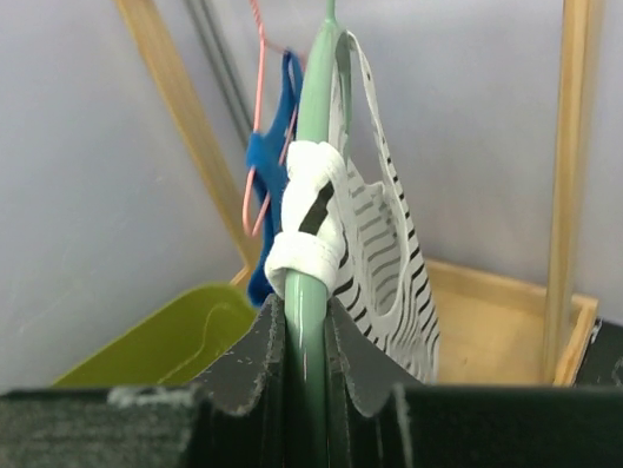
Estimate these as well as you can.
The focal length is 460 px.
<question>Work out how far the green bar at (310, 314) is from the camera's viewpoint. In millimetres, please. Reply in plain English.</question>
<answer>From the viewpoint of this photo, the green bar at (310, 314) is 120 mm away.</answer>
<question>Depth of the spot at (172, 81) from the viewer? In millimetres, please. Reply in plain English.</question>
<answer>From the viewpoint of this photo, the spot at (172, 81) is 652 mm away.</answer>
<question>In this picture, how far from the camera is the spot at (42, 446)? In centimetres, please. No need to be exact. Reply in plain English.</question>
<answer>Seen from the camera, the spot at (42, 446) lies at a depth of 3 cm.</answer>
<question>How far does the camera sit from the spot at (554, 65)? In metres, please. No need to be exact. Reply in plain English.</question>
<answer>The z-distance from the camera to the spot at (554, 65) is 0.49 m.</answer>
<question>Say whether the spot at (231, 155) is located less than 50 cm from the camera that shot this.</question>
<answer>No</answer>
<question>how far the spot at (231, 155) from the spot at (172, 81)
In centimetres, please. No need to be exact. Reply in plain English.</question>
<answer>distance from the spot at (231, 155) to the spot at (172, 81) is roughly 23 cm</answer>
